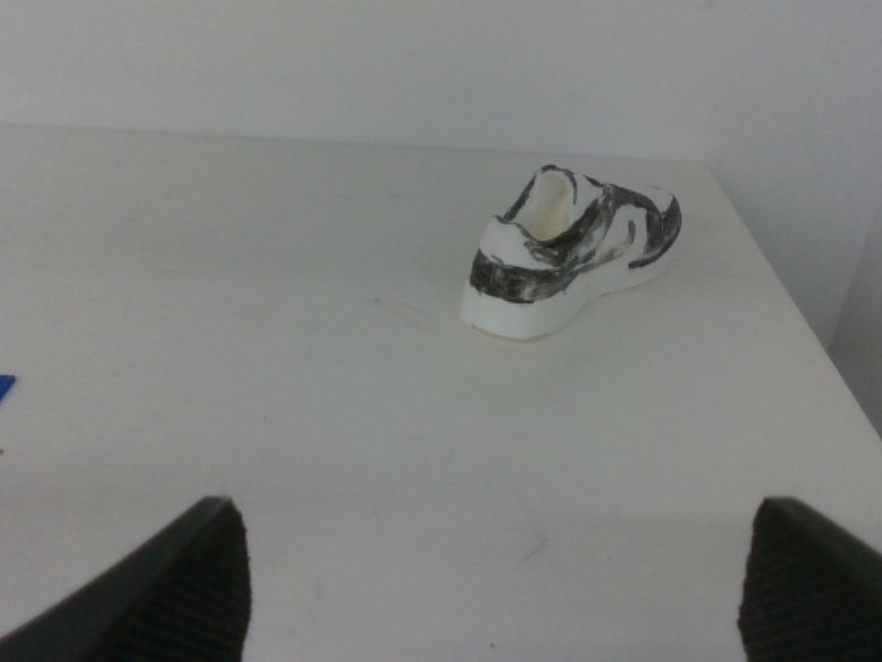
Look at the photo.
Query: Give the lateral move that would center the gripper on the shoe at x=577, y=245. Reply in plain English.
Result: Maybe 0.054m right.
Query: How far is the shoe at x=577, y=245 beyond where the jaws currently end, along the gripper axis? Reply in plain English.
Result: It's 0.313m.
